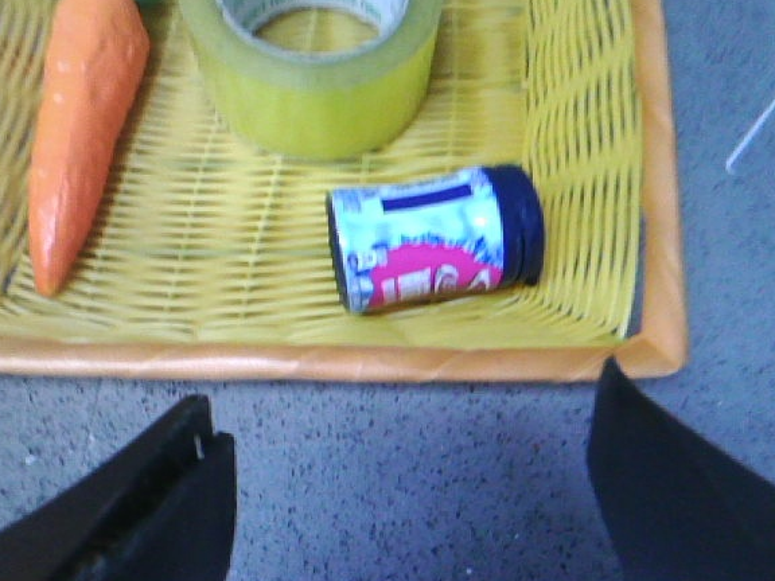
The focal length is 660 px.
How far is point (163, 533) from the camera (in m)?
0.089
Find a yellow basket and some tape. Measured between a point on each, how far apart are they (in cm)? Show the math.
Yellow basket: pixel (202, 279), depth ≈ 27.8 cm
Tape: pixel (307, 104), depth ≈ 26.6 cm
Offset in the image plane ≈ 8.4 cm
Depth offset = 27.8 - 26.6 = 1.2 cm
Straight-line distance = sqrt(offset in the image plane^2 + depth offset^2) = sqrt(8.4^2 + 1.2^2) = 8.5 cm
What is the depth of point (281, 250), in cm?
28.4
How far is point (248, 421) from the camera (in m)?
0.262
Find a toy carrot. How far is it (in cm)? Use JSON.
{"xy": [97, 49], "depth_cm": 28.6}
